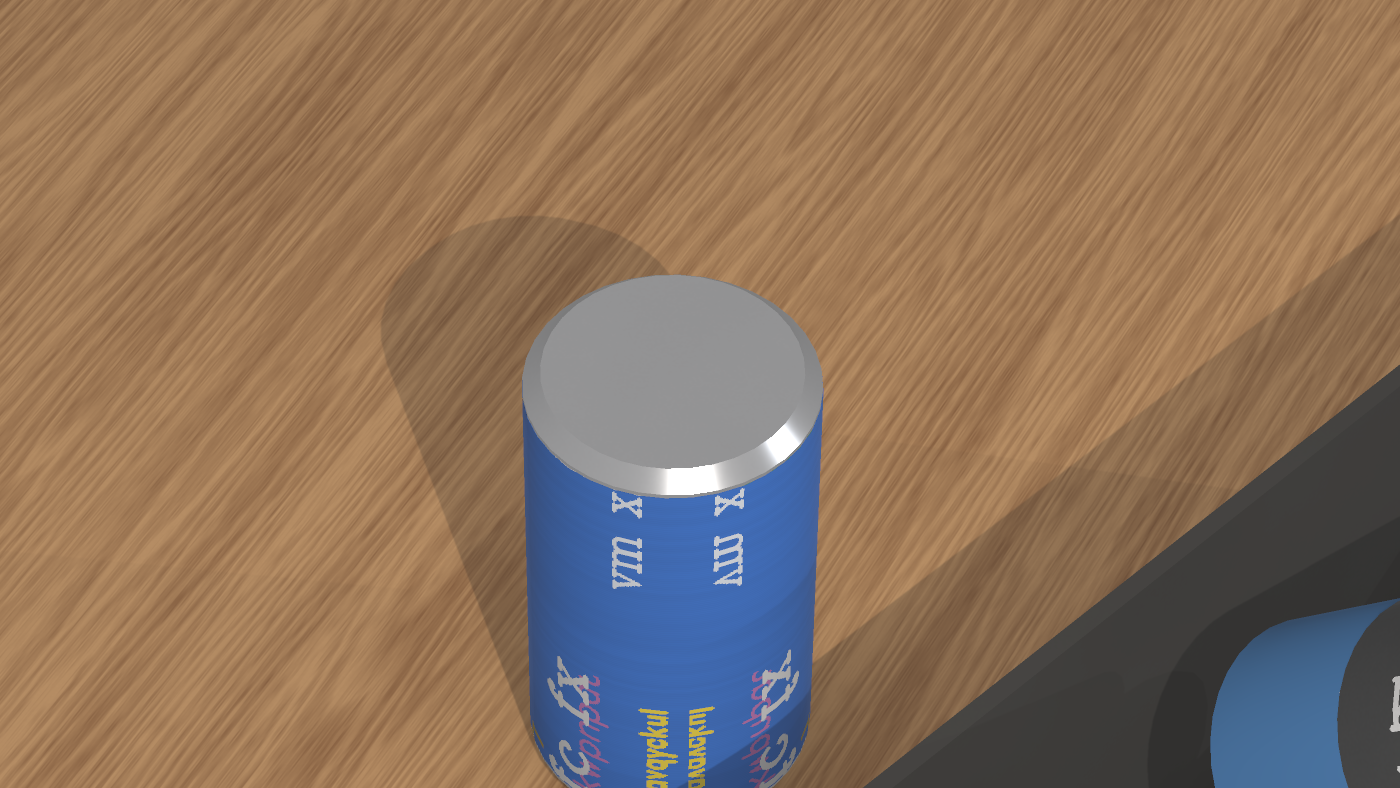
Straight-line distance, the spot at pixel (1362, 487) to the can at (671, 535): 15.6 cm.
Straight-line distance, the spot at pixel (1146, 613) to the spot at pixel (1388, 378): 8.2 cm.
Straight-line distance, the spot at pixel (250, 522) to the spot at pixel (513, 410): 7.4 cm.
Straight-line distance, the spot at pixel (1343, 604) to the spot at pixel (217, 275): 31.5 cm.
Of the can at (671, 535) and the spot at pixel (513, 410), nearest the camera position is the can at (671, 535).
